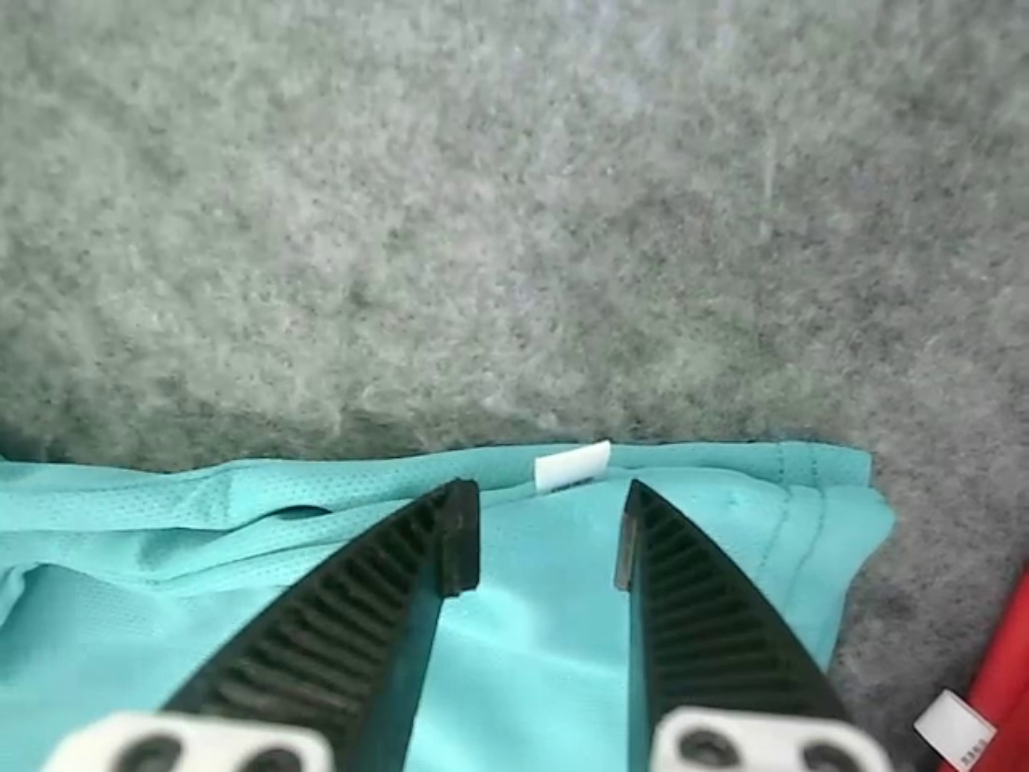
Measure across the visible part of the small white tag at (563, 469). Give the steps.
Actual span ≈ 1.7 cm
Edges: (534, 477), (610, 458)
Apparent span = √((610 − 534)² + (477 − 458)²) = 78 px
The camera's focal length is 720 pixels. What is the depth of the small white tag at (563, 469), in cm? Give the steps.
Distance = focal length × actual span ÷ apparent span = 720 × 1.7 ÷ 78 = 15.7 cm
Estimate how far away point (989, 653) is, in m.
0.174
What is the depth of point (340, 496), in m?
0.147
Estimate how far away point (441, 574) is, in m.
0.117
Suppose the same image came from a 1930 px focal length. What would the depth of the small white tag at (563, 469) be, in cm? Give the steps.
Distance = focal length × actual span ÷ apparent span = 1930 × 1.7 ÷ 78 = 42.1 cm
